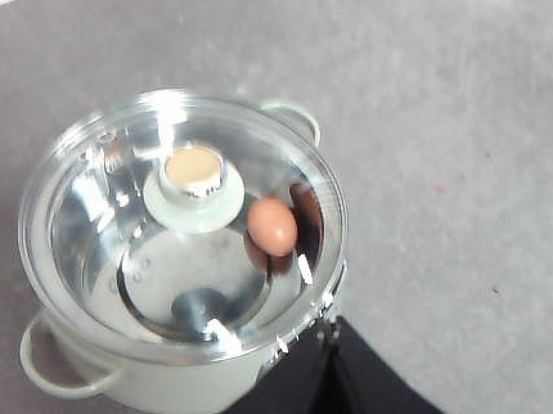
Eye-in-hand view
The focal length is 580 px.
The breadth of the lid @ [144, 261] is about ten inches.
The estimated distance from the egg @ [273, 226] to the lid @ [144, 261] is five inches.
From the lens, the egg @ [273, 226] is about twenty-one inches away.
